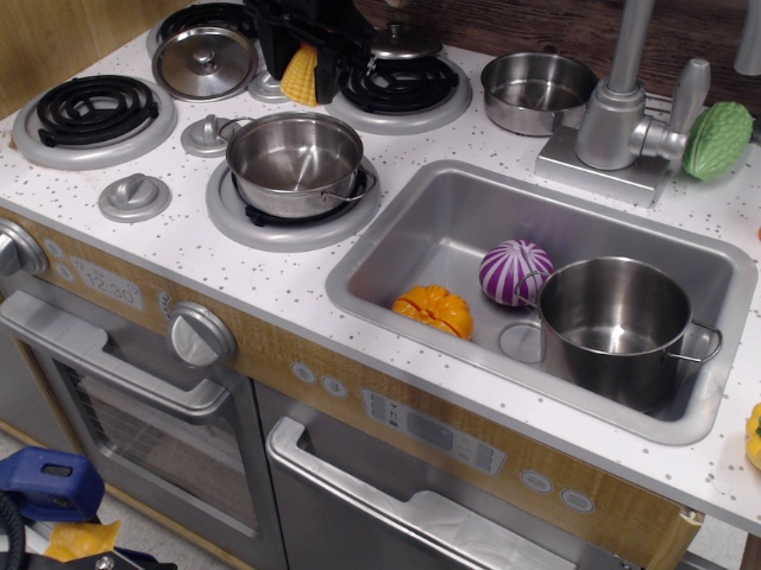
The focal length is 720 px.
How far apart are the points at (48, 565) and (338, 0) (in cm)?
36.4
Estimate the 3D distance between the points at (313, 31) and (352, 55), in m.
0.03
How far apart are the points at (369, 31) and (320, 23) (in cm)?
3.1
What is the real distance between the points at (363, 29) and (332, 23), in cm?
2.0
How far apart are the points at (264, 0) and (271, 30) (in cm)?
2.0
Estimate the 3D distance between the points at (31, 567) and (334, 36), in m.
0.35
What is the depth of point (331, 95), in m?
0.50
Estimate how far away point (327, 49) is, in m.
0.47
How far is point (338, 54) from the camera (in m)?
0.46
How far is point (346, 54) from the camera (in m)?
0.47
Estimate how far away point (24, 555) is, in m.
0.27
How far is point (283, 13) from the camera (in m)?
0.48
